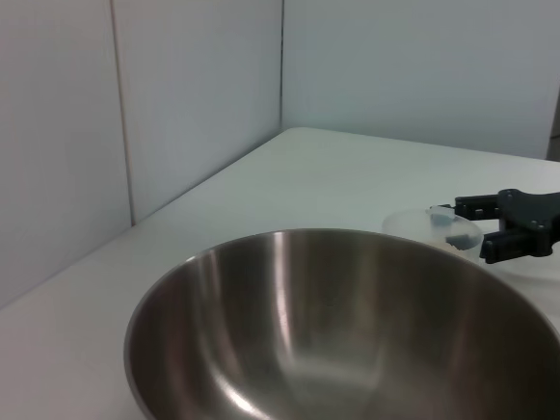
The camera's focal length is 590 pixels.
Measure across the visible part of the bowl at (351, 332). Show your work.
True size ~ 21.8 cm
Edge pixels: (129, 324), (549, 324)
Apparent size = 549 - 129 = 420 px
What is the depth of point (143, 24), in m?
0.569
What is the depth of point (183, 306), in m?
0.365
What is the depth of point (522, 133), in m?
0.822
